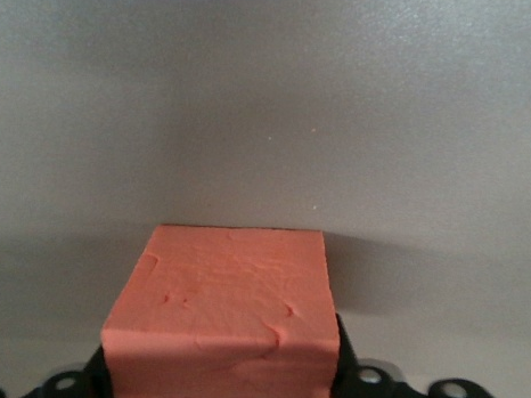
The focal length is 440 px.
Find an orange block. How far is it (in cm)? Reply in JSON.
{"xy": [222, 340], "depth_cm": 11.6}
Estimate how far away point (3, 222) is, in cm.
16.3
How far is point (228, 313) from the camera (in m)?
0.124
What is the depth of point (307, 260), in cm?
14.5
